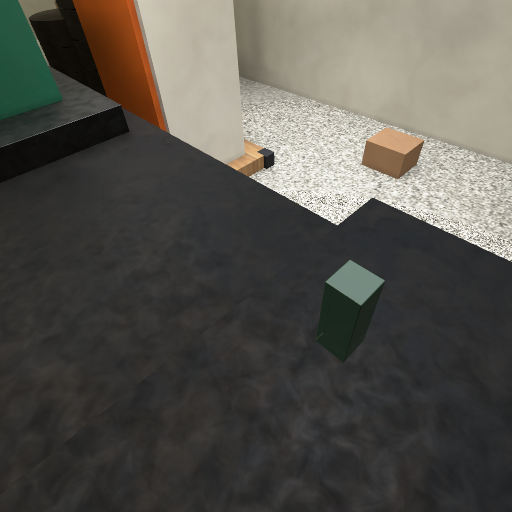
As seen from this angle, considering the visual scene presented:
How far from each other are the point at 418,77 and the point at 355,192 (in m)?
1.28

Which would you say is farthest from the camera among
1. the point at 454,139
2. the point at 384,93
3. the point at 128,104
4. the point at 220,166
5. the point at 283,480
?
the point at 384,93

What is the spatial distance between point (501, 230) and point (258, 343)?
2183mm

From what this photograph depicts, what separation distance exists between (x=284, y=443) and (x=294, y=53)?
3998 mm

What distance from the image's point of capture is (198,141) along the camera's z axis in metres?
2.40

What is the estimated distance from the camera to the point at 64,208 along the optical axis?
4.028 feet

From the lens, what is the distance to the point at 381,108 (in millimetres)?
3277

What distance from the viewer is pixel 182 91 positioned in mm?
2122

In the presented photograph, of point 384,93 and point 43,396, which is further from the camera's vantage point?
point 384,93

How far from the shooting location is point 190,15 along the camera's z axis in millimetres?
1920

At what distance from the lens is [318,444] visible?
634mm

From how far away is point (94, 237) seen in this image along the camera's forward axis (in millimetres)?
1108

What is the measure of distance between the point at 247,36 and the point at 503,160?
3.11 m

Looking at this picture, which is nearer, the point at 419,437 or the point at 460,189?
the point at 419,437

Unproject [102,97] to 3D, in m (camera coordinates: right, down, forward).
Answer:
(-0.748, -0.772, 1.621)

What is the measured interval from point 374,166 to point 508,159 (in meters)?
1.09

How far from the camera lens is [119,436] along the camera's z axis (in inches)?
26.02

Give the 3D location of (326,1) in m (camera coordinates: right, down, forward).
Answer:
(0.660, -2.382, 3.114)

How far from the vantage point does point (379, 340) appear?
2.551 ft

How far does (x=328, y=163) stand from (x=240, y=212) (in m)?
1.95

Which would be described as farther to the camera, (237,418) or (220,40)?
(220,40)

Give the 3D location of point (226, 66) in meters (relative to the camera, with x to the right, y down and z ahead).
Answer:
(-0.200, -1.284, 2.255)

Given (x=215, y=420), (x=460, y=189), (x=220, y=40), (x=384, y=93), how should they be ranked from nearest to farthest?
(x=215, y=420)
(x=220, y=40)
(x=460, y=189)
(x=384, y=93)
